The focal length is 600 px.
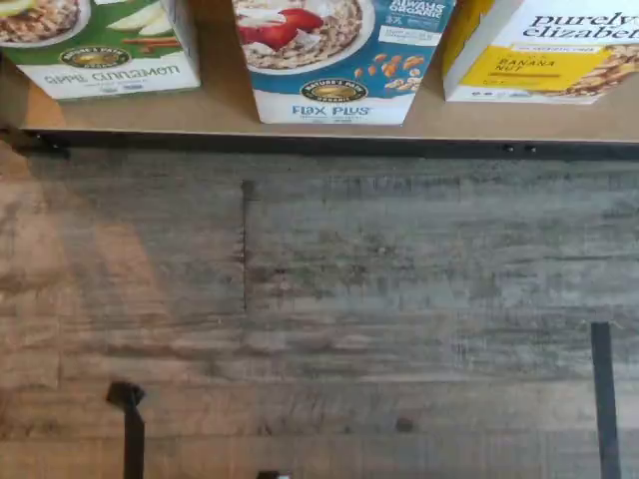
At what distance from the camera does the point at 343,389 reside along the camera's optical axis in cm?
59.2

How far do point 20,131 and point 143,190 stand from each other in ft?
0.396

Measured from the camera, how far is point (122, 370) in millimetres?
589

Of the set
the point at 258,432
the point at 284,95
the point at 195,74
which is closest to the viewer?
the point at 284,95

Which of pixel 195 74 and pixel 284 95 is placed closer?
pixel 284 95

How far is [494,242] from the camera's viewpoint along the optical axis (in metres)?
0.607

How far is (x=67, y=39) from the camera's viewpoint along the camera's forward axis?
41.3 centimetres

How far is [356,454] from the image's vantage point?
587 mm

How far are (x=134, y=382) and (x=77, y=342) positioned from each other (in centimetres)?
6.8

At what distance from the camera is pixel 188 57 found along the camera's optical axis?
0.473 metres

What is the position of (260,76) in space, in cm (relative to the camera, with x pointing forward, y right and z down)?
(42.6, -4.8, -12.3)

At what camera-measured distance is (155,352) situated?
591 millimetres

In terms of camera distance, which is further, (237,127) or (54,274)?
(54,274)

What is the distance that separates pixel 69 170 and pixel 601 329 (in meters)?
0.552

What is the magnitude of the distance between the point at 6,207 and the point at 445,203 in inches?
17.22

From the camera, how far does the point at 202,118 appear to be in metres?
0.529

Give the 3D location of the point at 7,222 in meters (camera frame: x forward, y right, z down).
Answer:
(0.599, -0.317, -0.028)

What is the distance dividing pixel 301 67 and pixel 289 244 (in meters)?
0.223

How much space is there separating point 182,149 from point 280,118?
0.467ft

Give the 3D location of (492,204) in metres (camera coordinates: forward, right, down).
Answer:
(0.611, 0.167, -0.047)

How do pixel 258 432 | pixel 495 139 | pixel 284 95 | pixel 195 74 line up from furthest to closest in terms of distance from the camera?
pixel 258 432 > pixel 495 139 > pixel 195 74 > pixel 284 95

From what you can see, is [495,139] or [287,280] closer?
[495,139]

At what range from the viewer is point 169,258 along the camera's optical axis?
598 millimetres
